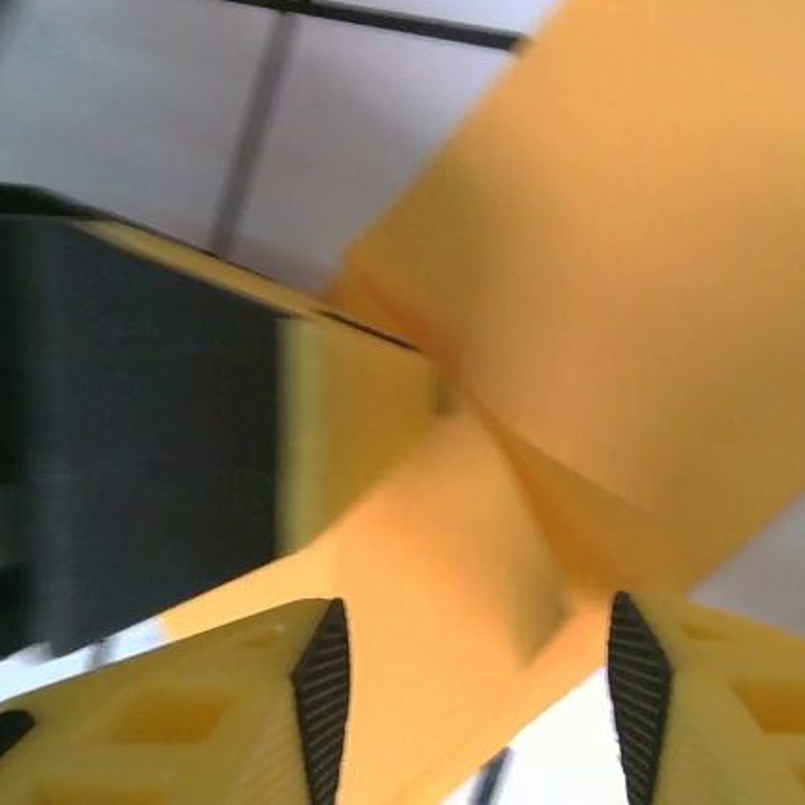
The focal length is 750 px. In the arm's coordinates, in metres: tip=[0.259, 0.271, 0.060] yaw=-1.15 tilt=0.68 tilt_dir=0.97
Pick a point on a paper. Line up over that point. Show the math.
Paper: at (749, 218)
Spot straight below the gripper: (581, 569)
Gap right in the picture: about 0.032 m
Gap up in the picture: about 0.061 m
Picture right, in the arm's axes = (cos(yaw), sin(yaw)) = (cos(-1.15), sin(-1.15)) = (0.408, -0.913)
Picture up, in the arm's axes = (-sin(yaw), cos(yaw)) = (0.913, 0.408)
Move = gap right * picture right + gap up * picture up = 0.032 * (0.408, -0.913) + 0.061 * (0.913, 0.408) = (0.069, -0.004) m
Target = tip + move = (0.259, 0.271) + (0.069, -0.004) = (0.328, 0.267) m
Length of the move = sqrt(0.069^2 + (-0.004)^2) = 0.069 m
Lined up before moving (within 0.02 m)? 0.069 >= 0.02, so no
